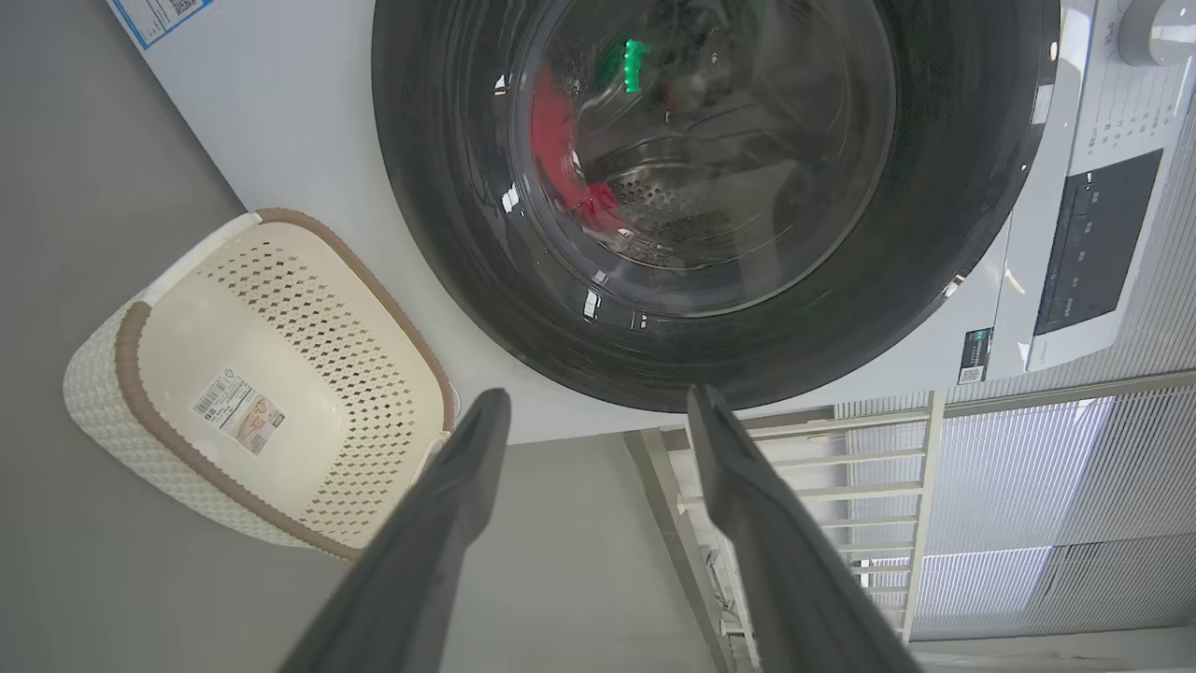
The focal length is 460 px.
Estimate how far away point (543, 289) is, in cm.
41.9
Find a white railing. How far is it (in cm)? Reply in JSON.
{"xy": [888, 487], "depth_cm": 147.7}
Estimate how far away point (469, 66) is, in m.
0.332
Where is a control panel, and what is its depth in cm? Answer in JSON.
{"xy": [1093, 244], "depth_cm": 35.0}
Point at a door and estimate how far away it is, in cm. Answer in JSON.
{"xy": [448, 235], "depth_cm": 39.2}
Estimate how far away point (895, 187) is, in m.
0.333
